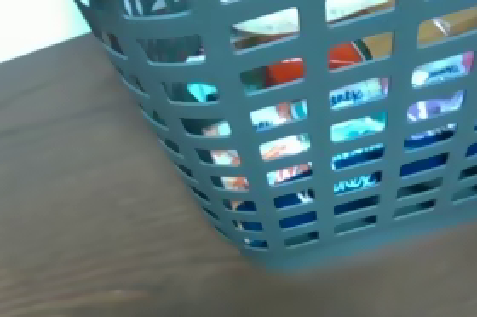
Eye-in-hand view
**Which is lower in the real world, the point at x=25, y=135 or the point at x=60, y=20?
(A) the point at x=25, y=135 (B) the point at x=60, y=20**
A

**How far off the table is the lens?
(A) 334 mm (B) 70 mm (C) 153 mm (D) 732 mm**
A

